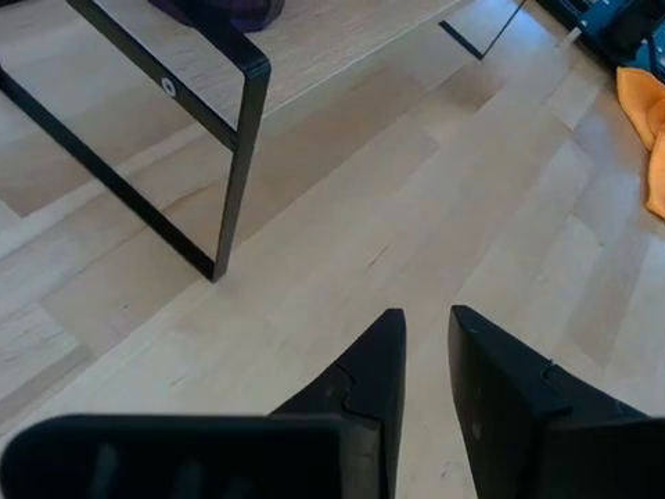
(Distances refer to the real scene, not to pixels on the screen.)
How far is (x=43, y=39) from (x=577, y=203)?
48.2cm

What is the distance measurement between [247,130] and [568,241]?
357mm

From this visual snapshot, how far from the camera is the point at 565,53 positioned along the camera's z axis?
0.57 meters

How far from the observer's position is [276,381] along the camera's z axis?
0.28 metres

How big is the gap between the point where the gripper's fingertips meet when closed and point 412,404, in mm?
212

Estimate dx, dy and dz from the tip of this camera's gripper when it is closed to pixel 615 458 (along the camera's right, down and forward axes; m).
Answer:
(0.003, -0.002, -0.072)

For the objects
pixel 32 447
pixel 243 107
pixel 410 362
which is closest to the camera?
pixel 32 447

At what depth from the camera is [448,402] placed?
306mm

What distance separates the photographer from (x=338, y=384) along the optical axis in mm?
68

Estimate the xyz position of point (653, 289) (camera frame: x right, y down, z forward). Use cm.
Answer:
(32.6, 4.0, 42.1)

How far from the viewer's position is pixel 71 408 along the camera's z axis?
9.77 inches

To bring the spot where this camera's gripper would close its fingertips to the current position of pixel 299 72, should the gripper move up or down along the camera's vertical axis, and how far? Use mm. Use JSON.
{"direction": "up", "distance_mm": 97}

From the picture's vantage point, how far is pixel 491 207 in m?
0.40

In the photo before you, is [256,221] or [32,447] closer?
[32,447]

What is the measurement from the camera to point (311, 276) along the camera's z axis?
32.1 centimetres

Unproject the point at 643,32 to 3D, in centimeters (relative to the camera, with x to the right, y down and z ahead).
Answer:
(41.4, -28.9, 55.5)

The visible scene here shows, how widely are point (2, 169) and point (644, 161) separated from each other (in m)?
0.63

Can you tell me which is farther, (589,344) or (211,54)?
(589,344)

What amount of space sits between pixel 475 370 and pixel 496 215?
1.165 ft

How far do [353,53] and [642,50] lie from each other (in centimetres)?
60.0

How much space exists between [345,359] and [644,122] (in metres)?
0.64

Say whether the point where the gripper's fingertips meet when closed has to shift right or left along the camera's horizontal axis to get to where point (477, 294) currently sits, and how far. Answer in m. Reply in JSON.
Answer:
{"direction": "right", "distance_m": 0.097}

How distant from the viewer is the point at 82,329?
10.50 inches

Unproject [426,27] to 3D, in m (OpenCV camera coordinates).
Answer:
(0.053, -0.125, 0.249)

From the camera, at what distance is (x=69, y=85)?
0.33m

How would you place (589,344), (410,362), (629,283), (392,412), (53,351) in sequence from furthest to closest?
1. (629,283)
2. (589,344)
3. (410,362)
4. (53,351)
5. (392,412)

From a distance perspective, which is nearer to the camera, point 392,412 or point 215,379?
point 392,412
